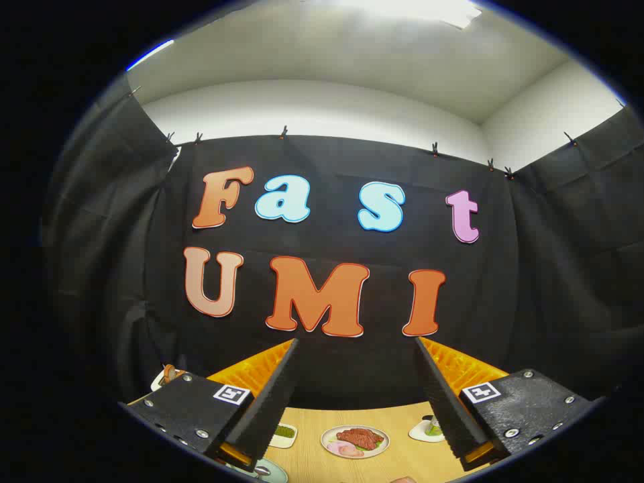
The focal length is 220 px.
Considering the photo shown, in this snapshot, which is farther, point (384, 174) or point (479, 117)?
point (479, 117)

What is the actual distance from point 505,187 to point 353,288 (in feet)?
3.530

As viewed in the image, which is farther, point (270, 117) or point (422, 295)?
point (270, 117)

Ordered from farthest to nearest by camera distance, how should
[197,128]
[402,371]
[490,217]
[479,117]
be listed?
1. [479,117]
2. [197,128]
3. [490,217]
4. [402,371]

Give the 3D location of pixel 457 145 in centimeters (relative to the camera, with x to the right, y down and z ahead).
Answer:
(110.0, -96.2, 143.6)

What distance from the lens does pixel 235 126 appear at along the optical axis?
1.318 metres

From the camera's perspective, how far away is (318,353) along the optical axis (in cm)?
72.5

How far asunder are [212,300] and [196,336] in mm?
226

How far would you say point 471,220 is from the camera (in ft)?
2.711

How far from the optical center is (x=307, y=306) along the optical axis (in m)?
0.769

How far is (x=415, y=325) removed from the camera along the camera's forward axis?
2.389 ft

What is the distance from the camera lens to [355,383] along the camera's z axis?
68.5 cm

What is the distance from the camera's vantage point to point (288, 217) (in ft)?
2.817

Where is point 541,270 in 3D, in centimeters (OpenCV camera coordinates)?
(97.1, 13.8, 60.9)

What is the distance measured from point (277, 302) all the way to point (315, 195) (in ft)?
1.652

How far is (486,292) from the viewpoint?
0.728 metres

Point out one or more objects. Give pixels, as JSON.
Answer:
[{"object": "round plate", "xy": [355, 441]}, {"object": "wooden table", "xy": [394, 453]}]

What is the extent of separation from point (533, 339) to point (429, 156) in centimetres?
115.5
